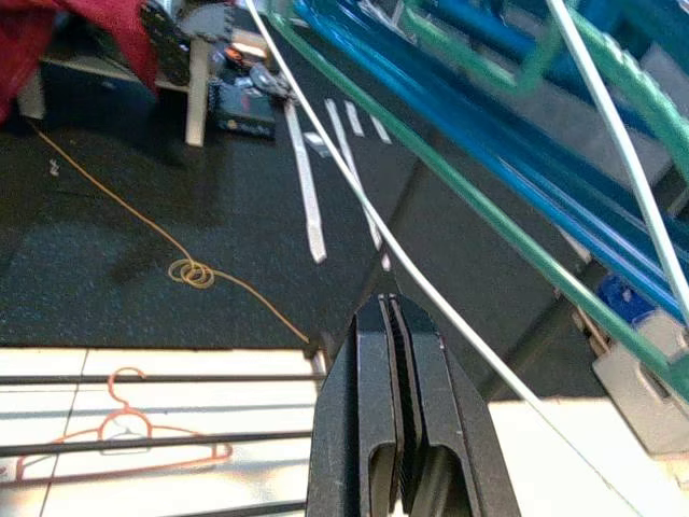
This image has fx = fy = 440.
Tell me the distance from the viewpoint to the point at (x=331, y=257). Use mm. A rough figure will do.

1163 millimetres

Quick one: the point at (x=394, y=422) or the point at (x=94, y=196), which is farther out from the camera?

the point at (x=94, y=196)

The point at (x=141, y=64) closer than 2000 millimetres to the lens? Reply YES or NO.

YES

From the camera's point of view, is the point at (x=62, y=498) or the point at (x=159, y=405) farther away?

the point at (x=159, y=405)

If I'm looking through this camera, how far away is the point at (x=23, y=433)? Use mm. A rough figure will do.

674 millimetres

